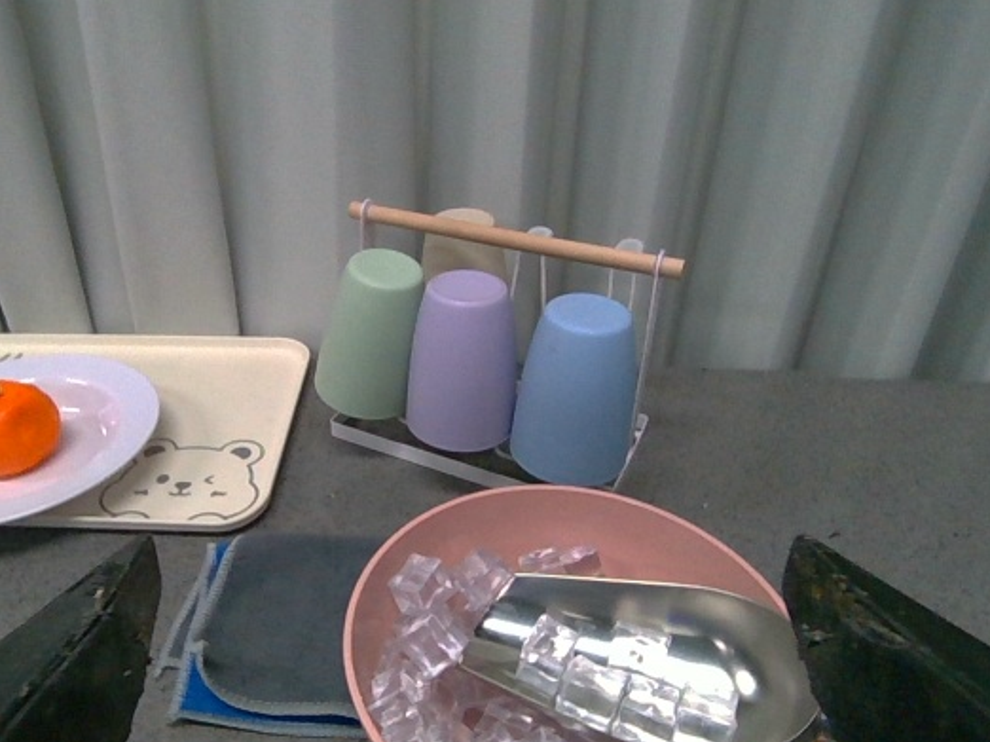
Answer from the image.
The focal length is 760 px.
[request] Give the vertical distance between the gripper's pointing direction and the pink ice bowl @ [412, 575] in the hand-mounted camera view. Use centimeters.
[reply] down by 20.2 cm
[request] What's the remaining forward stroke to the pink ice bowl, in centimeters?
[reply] 20.3 cm
